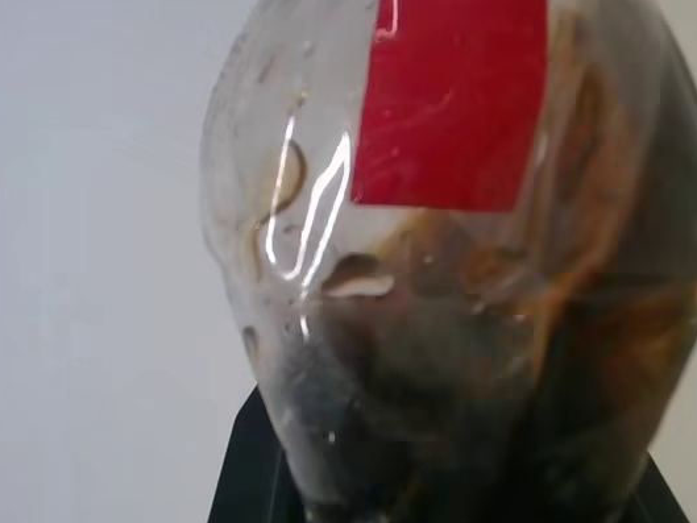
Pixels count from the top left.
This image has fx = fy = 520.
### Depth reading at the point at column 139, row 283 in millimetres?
roughly 363 millimetres

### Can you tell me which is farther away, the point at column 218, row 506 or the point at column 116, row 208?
the point at column 116, row 208

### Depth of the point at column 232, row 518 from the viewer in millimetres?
roughly 61 millimetres

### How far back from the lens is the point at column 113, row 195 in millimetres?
roughly 357 millimetres

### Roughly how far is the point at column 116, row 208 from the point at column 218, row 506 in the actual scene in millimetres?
roughly 336 millimetres

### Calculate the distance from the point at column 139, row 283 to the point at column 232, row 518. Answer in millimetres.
roughly 329 millimetres

